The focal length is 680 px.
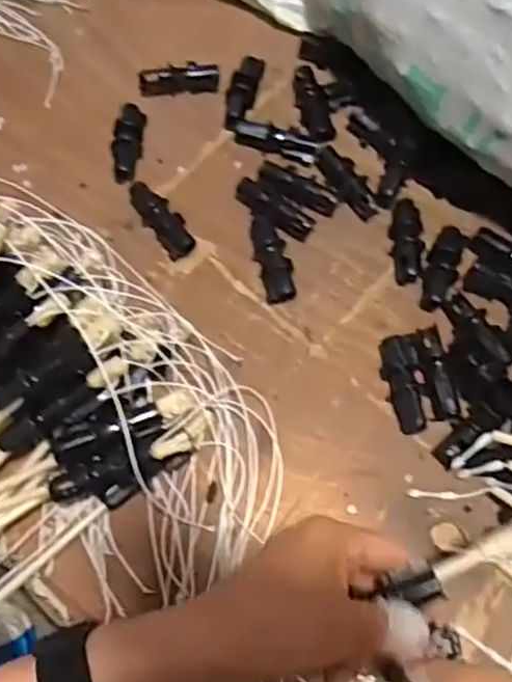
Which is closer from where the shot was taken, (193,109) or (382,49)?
(382,49)

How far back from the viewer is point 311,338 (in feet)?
1.592

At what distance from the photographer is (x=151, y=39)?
0.590 meters

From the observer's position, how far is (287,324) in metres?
0.490

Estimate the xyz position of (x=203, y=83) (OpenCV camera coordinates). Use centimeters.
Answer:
(-4.4, -21.6, 56.3)

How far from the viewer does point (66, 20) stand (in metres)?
0.603

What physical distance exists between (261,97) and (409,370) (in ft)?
0.904

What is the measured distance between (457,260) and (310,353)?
13.1 cm

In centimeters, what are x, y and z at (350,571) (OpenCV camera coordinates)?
(4.5, 10.9, 32.2)

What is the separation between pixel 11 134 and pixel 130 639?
16.86 inches

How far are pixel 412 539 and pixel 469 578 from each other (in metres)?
0.041

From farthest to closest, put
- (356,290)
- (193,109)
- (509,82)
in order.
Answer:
(193,109), (356,290), (509,82)

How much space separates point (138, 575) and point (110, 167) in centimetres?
31.4

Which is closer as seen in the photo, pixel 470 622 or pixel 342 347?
pixel 470 622

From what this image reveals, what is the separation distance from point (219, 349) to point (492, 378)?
184mm

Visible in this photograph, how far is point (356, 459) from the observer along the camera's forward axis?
1.473ft

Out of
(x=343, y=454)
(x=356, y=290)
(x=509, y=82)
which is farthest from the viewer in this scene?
(x=356, y=290)

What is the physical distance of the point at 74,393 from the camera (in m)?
0.404

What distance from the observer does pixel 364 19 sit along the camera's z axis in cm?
47.2

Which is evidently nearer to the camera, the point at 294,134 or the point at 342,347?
the point at 342,347

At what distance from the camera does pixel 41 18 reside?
60.3 cm

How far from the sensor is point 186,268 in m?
0.507

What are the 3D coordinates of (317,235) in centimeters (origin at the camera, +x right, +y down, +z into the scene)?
(4.7, -8.1, 51.8)
